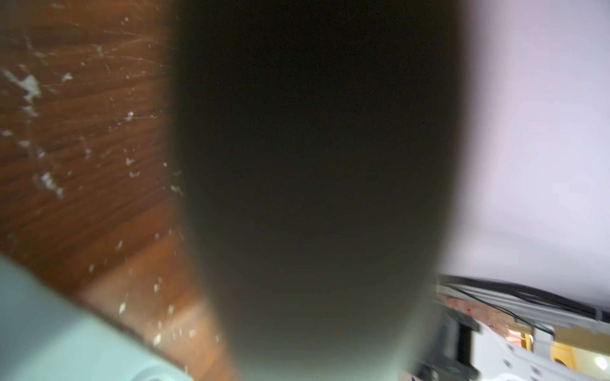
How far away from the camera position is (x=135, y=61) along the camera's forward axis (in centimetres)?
11.1

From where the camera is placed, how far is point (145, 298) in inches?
4.59

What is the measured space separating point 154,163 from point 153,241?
0.133ft

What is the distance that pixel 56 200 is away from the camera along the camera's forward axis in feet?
0.30

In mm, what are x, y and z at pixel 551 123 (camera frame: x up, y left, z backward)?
(106, -342, -296)

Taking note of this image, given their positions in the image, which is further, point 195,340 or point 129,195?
point 195,340

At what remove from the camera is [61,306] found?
9.1 cm

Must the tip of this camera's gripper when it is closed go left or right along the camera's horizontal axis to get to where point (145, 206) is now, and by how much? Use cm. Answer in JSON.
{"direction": "left", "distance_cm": 8.6}

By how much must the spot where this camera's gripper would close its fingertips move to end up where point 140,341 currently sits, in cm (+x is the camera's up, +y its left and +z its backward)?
(-1.9, 9.0, -2.0)

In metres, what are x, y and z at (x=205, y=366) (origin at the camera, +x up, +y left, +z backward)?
(-0.106, 0.069, -0.148)

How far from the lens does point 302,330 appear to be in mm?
140

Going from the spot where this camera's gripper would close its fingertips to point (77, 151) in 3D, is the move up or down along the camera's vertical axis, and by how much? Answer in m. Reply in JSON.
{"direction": "up", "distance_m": 0.072}

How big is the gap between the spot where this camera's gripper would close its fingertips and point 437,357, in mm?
230

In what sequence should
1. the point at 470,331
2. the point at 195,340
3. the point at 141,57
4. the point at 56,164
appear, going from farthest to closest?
the point at 470,331, the point at 195,340, the point at 141,57, the point at 56,164

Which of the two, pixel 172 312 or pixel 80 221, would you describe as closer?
pixel 80 221

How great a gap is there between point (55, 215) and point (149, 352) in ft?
0.27

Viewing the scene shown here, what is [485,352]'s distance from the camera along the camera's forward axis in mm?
232

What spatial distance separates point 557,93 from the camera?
0.894ft

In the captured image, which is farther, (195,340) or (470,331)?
(470,331)

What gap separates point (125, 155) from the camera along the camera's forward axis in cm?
10.8

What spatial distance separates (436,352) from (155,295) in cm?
28.1

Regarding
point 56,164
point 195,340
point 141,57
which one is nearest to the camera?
point 56,164

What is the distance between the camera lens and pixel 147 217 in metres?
0.12

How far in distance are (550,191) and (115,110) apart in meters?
0.56

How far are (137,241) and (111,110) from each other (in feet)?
0.20

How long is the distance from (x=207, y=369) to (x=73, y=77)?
0.568 feet

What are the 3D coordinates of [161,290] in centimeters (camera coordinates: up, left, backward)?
(-4.7, 8.3, -12.3)
